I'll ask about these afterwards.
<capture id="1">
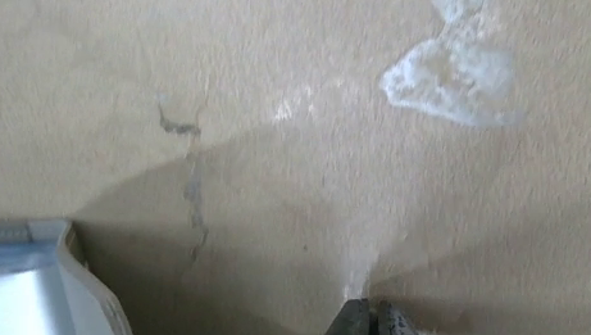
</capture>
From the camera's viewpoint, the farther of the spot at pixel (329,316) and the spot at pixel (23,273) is the spot at pixel (23,273).
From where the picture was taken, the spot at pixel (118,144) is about 17.4 cm away.
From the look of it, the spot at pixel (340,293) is 15.4 cm from the camera.
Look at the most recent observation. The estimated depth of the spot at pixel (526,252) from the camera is 12.8 cm.
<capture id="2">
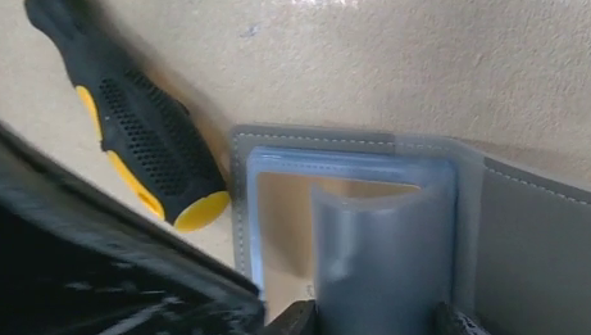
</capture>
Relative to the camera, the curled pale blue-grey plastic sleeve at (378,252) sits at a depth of 12.6 cm.
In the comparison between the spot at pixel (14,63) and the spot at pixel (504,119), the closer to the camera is the spot at pixel (504,119).
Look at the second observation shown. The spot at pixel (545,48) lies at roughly 14.1 cm from the camera.
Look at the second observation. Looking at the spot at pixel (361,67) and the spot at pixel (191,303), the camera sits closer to the spot at pixel (191,303).
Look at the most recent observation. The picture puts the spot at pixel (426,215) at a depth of 13.0 cm.
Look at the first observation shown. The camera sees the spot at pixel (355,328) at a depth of 11.2 cm.
